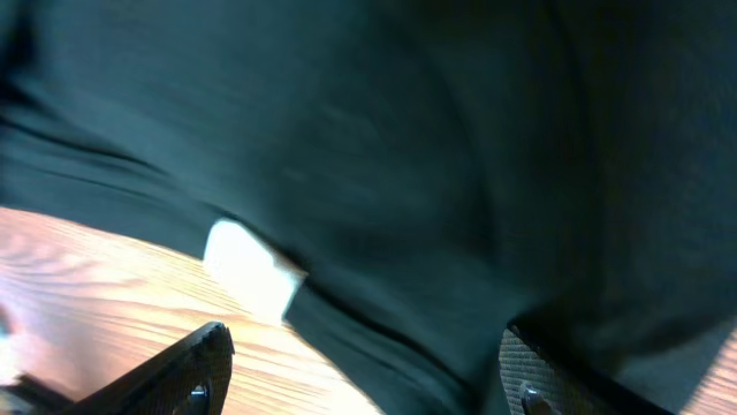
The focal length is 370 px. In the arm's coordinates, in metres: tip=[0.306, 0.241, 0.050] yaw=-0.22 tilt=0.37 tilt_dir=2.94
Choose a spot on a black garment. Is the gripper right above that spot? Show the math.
Black garment: pixel (472, 149)
Going straight down, the gripper lands at: (413, 249)
Offset right in the picture ≈ 0.016 m
Offset up in the picture ≈ 0.038 m
Picture right, in the arm's axes = (cos(yaw), sin(yaw)) = (cos(-0.22), sin(-0.22)) = (0.976, -0.218)
Picture up, in the arm's axes = (-sin(yaw), cos(yaw)) = (0.218, 0.976)
Move = offset right × picture right + offset up × picture up = 0.016 × (0.976, -0.218) + 0.038 × (0.218, 0.976) = (0.024, 0.034) m
New position = tip + move = (0.306, 0.241) + (0.024, 0.034) = (0.330, 0.275) m
Distance to move = √(0.024² + 0.034²) = 0.042 m
Lined up (within 0.02 m)? 0.042 ≥ 0.02, so no
